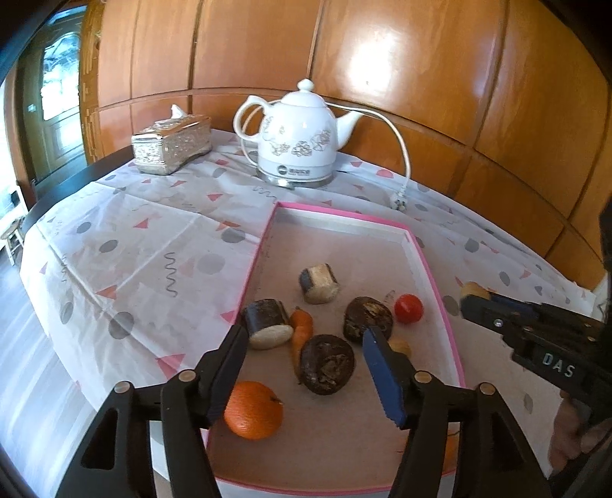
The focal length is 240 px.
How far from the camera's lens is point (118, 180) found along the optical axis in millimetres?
371

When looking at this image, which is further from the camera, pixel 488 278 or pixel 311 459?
pixel 488 278

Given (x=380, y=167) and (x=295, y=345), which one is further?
(x=380, y=167)

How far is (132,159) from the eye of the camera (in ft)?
1.53

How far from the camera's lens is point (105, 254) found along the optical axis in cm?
22.4

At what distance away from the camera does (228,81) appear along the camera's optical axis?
453mm

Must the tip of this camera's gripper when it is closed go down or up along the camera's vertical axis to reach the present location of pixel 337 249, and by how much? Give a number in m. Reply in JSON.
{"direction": "up", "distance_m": 0.056}

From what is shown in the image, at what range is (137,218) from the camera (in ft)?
0.93

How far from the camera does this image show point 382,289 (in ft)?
0.81

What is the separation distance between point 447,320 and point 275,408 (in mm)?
174

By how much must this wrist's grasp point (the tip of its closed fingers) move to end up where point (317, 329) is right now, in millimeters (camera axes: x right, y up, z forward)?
(12, -20, 69)

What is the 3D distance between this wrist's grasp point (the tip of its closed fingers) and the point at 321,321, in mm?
78

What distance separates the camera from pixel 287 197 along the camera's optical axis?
34.0 cm

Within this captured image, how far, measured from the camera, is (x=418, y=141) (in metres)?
0.41

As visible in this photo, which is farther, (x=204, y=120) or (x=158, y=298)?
(x=204, y=120)

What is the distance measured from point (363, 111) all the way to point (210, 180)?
0.34m

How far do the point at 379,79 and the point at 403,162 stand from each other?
199mm

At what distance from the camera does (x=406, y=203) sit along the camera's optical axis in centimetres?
43.0

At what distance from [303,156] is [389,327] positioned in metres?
0.30

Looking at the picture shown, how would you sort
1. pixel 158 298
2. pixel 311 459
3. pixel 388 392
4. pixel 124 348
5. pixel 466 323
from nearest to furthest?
1. pixel 388 392
2. pixel 311 459
3. pixel 124 348
4. pixel 158 298
5. pixel 466 323

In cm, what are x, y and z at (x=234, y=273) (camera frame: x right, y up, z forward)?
(-7.2, -0.7, 23.7)

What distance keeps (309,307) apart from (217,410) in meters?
0.15

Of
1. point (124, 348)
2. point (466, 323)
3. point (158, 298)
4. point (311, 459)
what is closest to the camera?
point (311, 459)

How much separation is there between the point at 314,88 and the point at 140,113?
0.69m

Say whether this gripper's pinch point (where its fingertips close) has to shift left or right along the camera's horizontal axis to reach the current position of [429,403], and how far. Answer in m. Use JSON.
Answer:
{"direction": "right", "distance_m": 0.040}

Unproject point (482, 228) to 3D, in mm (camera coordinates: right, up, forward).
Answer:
(433, 92, 442)

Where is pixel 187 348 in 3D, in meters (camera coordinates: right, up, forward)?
(-0.095, -0.067, 0.167)
